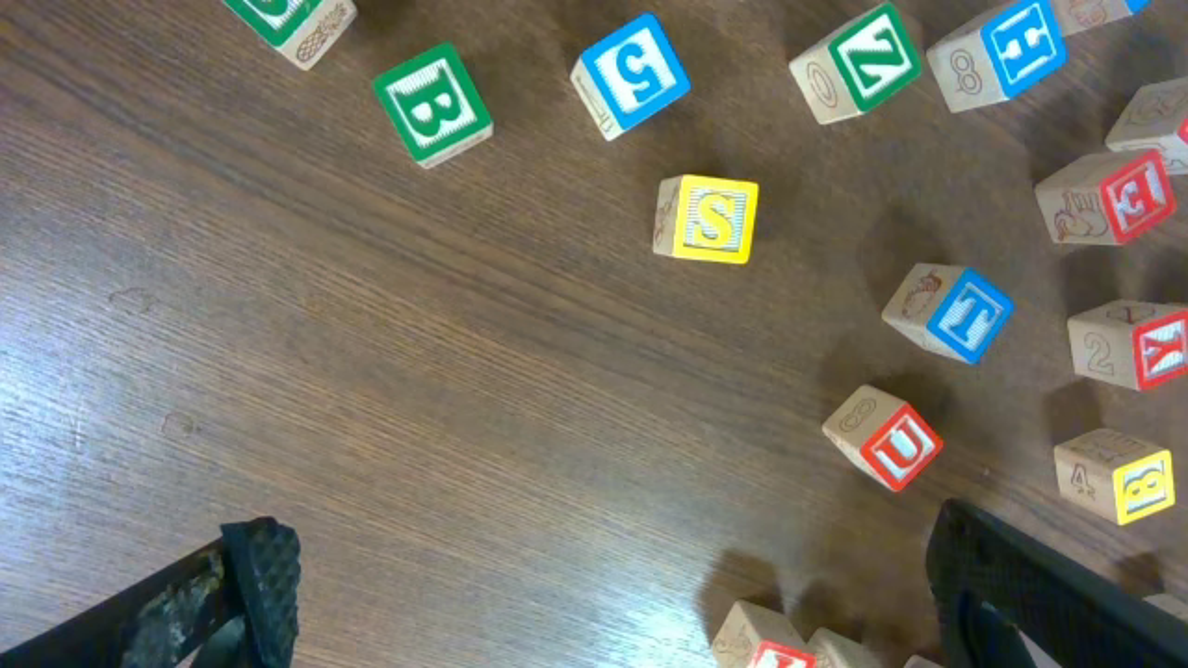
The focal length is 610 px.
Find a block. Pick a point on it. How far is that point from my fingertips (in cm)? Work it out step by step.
Where the fingertips would meet: pixel (589, 548), depth ≈ 9.5 cm
Block: pixel (628, 77), depth ≈ 21.0 cm
Ahead = object depth - fingertip depth = 21.0 - 9.5 = 11.5 cm
Right of the fingertips ≈ 1.2 cm
Down from the fingertips ≈ -12.4 cm
Total distance = √(ahead² + right² + down²) = √(11.5² + 1.2² + (-12.4)²) = 17.0 cm
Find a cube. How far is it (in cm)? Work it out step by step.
Position in the image: (1116, 481)
Edge pixels: (1111, 432), (1118, 524)
Span in pixels = √((1118 - 1111)² + (524 - 432)²) = 92 px
True span ≈ 4.4 cm
Depth = focal length × true span / span in pixels = 610 × 4.4 / 92 = 29.2 cm
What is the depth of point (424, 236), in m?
0.239
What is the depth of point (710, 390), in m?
0.270
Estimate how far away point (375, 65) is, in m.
0.225
